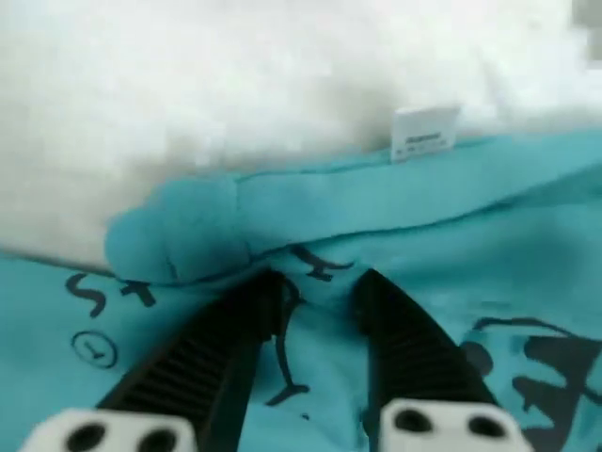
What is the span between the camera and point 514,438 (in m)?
0.071

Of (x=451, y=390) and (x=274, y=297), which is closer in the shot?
(x=451, y=390)

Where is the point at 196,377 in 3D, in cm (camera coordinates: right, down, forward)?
(-2.0, 3.2, 8.9)

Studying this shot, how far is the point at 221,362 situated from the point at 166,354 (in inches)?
0.48

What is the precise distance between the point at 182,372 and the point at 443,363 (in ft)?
0.182

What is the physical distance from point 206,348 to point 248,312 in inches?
0.72

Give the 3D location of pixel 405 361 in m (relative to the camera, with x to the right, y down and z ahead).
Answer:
(0.025, 0.030, 0.092)

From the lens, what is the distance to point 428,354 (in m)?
0.094

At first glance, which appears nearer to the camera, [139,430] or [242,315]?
[139,430]

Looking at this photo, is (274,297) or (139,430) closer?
(139,430)

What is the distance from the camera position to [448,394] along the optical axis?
84 millimetres

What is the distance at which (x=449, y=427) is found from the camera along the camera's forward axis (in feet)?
0.241

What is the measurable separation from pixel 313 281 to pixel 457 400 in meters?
0.053

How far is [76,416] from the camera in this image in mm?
73

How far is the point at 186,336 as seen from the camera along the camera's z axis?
3.91 inches

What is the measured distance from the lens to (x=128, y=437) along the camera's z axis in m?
0.070

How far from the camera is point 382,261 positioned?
0.122m
